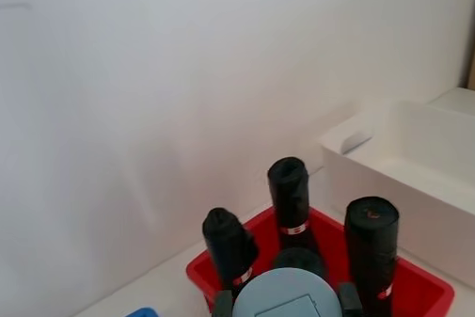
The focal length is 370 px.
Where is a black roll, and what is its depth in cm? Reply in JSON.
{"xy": [232, 246], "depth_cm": 34.9}
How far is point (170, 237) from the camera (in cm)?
52.4
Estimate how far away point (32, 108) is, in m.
0.35
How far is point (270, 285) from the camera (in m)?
0.18
